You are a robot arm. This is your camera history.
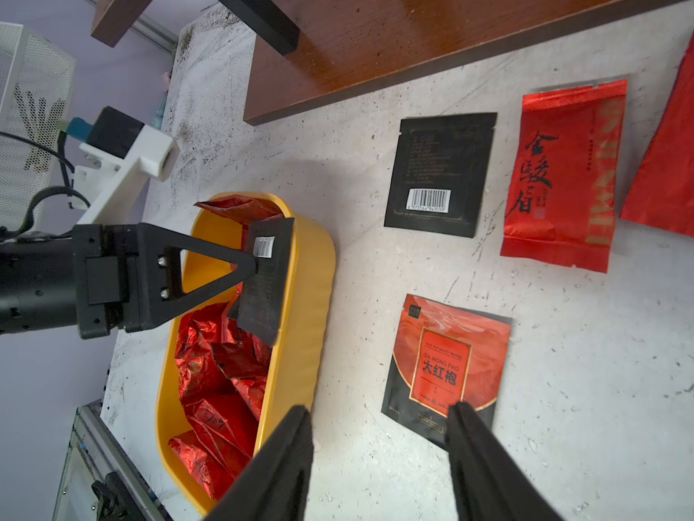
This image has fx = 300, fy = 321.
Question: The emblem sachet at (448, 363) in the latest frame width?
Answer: 7.9 cm

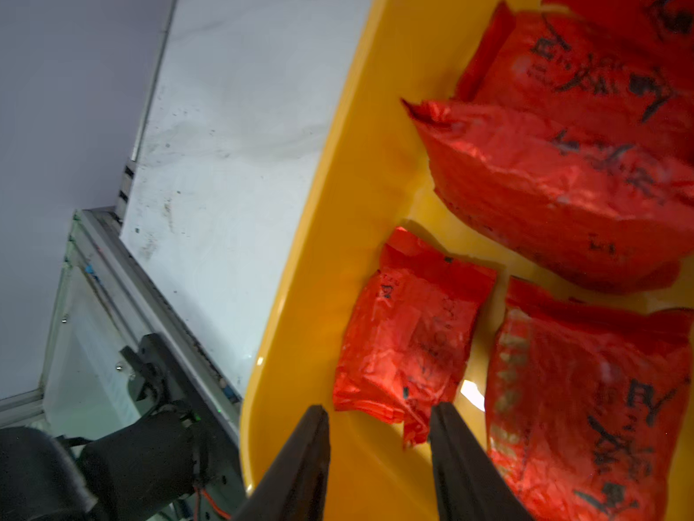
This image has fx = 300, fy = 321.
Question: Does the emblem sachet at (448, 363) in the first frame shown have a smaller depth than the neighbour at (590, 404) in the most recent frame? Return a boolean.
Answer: false

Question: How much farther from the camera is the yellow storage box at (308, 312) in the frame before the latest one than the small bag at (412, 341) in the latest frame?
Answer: 10.6 cm

